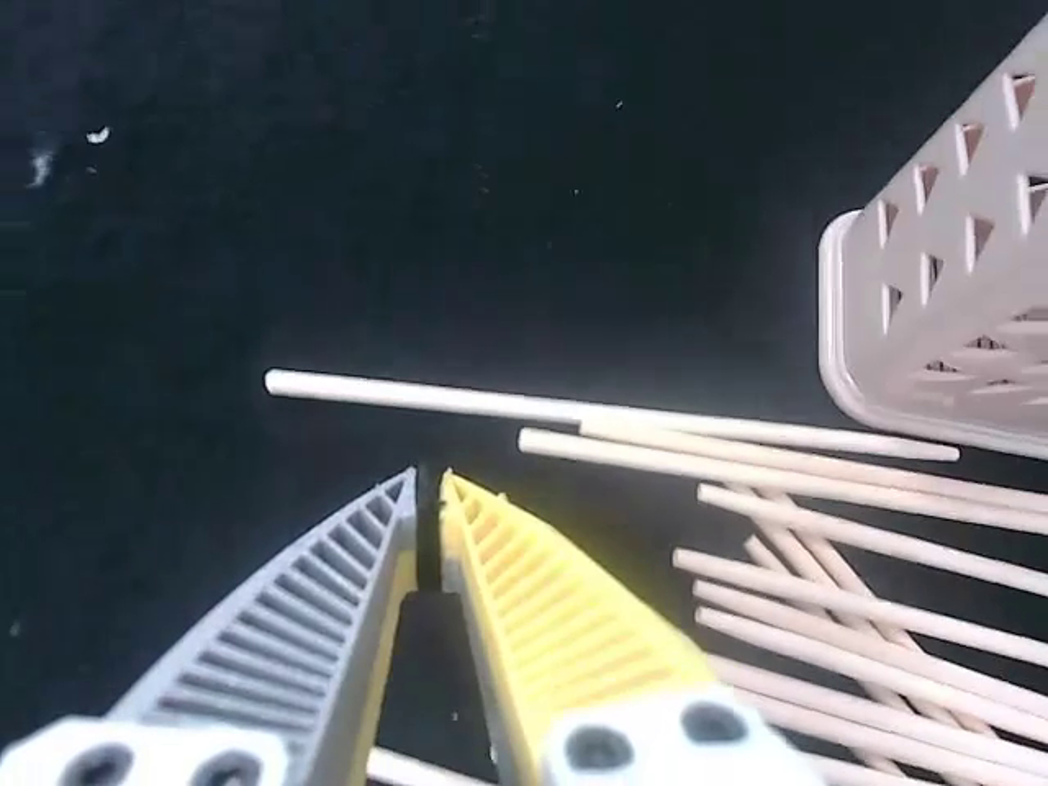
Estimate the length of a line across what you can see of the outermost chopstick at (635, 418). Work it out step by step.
Real size ≈ 19.6 cm
Edge pixels: (264, 381), (956, 450)
Size in pixels = √((956 - 264)² + (450 - 381)²) = 695 px
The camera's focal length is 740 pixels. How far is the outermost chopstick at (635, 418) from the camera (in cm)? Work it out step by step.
Depth = focal length · real size / size in pixels = 740 · 19.6 / 695 = 20.9 cm
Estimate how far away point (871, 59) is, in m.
0.269
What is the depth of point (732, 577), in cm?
19.5
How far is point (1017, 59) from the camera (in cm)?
15.7
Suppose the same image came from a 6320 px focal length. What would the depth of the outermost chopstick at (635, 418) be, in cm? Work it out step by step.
Depth = focal length · real size / size in pixels = 6320 · 19.6 / 695 = 178.2 cm
